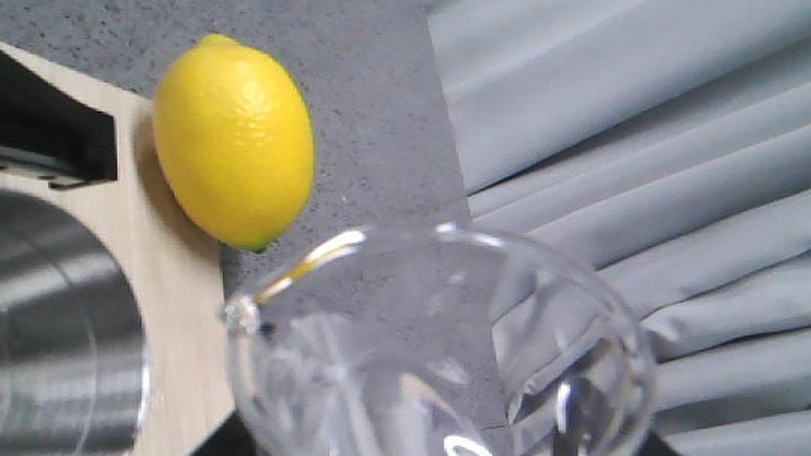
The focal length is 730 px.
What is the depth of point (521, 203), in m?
0.634
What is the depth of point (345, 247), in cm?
9.6
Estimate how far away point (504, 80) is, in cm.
66.2
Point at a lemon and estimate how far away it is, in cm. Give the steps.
Position in the image: (232, 124)
Endpoints: (176, 62), (294, 219)
Span in pixels = sqrt((294 - 176)^2 + (219 - 62)^2) = 196 px
Real span ≈ 7.7 cm
Distance = focal length * real span / span in pixels = 730 * 7.7 / 196 = 28.7 cm
